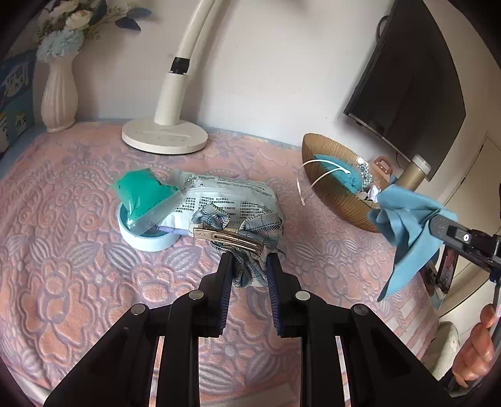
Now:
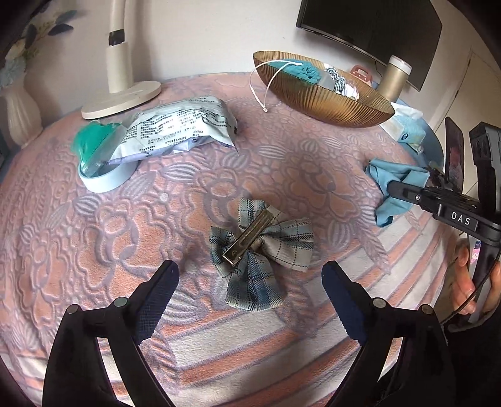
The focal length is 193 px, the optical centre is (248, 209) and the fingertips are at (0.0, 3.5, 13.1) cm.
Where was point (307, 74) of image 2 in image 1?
[352, 183]
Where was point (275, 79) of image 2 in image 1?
[322, 179]
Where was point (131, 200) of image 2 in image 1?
[174, 272]
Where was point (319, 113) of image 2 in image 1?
[347, 217]
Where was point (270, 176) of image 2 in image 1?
[301, 276]
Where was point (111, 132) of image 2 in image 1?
[169, 196]
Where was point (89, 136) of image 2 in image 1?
[144, 191]
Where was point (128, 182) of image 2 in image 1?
[171, 250]
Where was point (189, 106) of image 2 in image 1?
[253, 199]
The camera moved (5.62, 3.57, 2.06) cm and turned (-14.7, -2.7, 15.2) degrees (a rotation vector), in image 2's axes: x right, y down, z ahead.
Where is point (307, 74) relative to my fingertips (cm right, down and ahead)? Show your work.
Match in image 1: (352, 183)
Lens distortion: large, but it has little effect on this depth
Without the rotation = (352, 183) rotated by (14.7, 2.7, -15.2) degrees = (356, 97)
Disparity in x = 356 - 307 = 49 px
Pixels from centre = 356 - 248 = 108 px
Depth = (focal length · move right - pixels from centre · move ahead) / disparity = (193 · 5.62 - 108 · 2.06) / 49 = (1084.66 - 222.48) / 49 = 862.18 / 49 = 17.6 cm
Right of the camera ≈ 6.9 cm
Down from the camera ≈ -15.7 cm
From the fingertips = (right, down, depth) - fingertips = (6.9, -15.7, 17.6) - (0.0, 3.5, 13.1) = (6.9, -19.2, 4.5) cm
Between the fingers? no
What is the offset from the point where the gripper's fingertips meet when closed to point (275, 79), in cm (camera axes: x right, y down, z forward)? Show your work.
Match in image 1: (322, 179)
Lens distortion: large, but it has little effect on this depth
Without the rotation = (322, 179) rotated by (14.7, 2.7, -15.2) degrees = (321, 102)
Disparity in x = 321 - 275 = 46 px
Pixels from centre = 321 - 248 = 73 px
Depth = (focal length · move right - pixels from centre · move ahead) / disparity = (193 · 5.62 - 73 · 2.06) / 46 = (1084.66 - 150.38) / 46 = 934.28 / 46 = 20.3 cm
Right of the camera ≈ 3.5 cm
Down from the camera ≈ -16.5 cm
From the fingertips = (right, down, depth) - fingertips = (3.5, -16.5, 20.3) - (0.0, 3.5, 13.1) = (3.5, -20.0, 7.2) cm
Between the fingers? no
